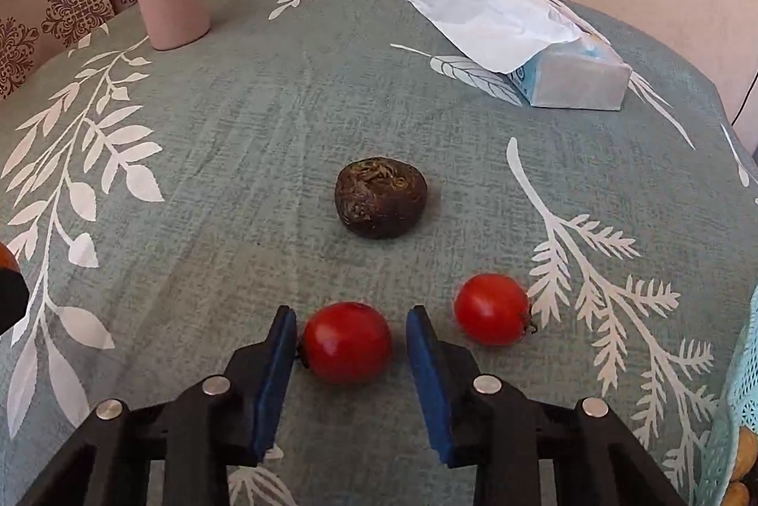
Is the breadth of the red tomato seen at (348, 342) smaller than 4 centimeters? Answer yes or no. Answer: Yes
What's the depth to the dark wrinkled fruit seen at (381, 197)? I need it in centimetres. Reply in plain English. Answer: From the lens, the dark wrinkled fruit seen at (381, 197) is about 14.6 centimeters away.
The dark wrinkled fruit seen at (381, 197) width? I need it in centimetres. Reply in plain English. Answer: The dark wrinkled fruit seen at (381, 197) is approximately 4.0 centimeters in width.
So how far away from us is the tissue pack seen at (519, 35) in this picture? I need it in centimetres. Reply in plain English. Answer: The range from the camera to the tissue pack seen at (519, 35) is 18.9 centimeters.
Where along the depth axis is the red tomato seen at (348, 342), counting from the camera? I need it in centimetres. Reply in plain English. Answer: The estimated depth of the red tomato seen at (348, 342) from the camera is 10.8 centimeters.
